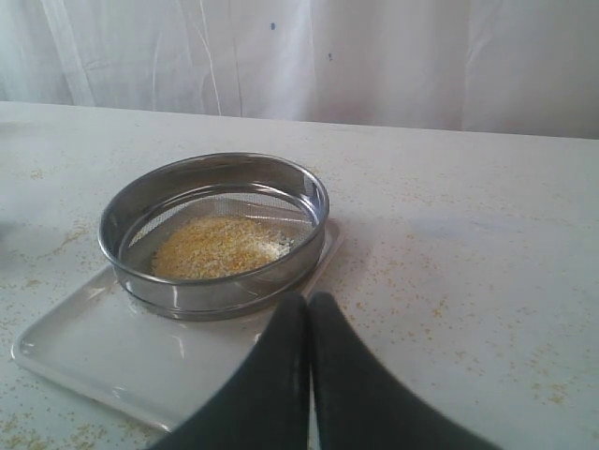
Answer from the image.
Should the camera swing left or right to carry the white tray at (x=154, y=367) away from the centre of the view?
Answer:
right
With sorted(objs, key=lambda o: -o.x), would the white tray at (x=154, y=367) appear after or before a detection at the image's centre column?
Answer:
after
